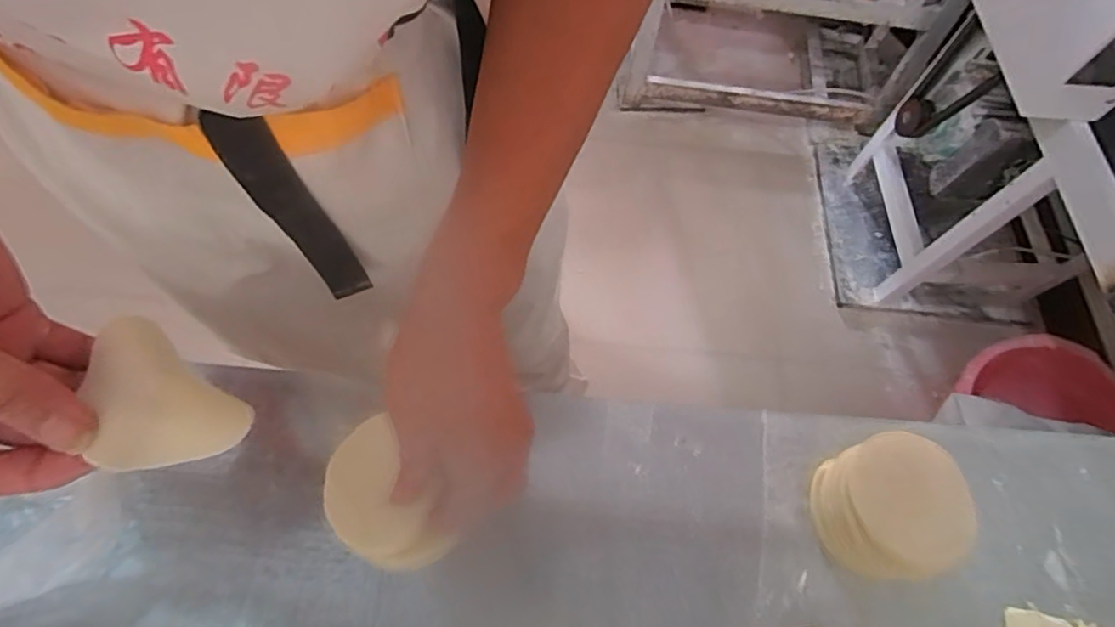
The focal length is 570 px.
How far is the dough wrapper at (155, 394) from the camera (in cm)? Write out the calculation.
Edge pixels: (84, 402), (246, 402)
Real size ≈ 7.8 cm
Apparent size = 246 - 84 = 162 px
Distance = focal length · real size / apparent size = 570 · 7.8 / 162 = 27.4 cm
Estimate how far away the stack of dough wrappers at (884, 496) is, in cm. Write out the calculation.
Edge pixels: (809, 508), (976, 508)
Real size ≈ 11.7 cm
Apparent size = 976 - 809 = 167 px
Distance = focal length · real size / apparent size = 570 · 11.7 / 167 = 39.9 cm
